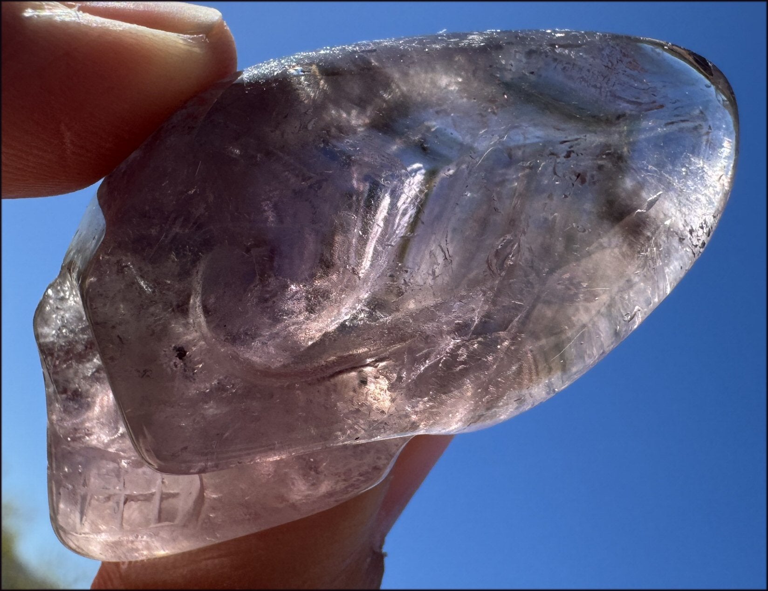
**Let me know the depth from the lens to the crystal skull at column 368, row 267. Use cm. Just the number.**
7.7

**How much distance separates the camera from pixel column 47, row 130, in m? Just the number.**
0.079

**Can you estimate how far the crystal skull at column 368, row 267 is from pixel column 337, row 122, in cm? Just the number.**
1.1

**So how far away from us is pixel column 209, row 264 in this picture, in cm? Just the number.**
7.7

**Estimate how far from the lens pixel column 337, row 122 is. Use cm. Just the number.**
7.8

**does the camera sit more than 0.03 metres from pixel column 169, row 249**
yes

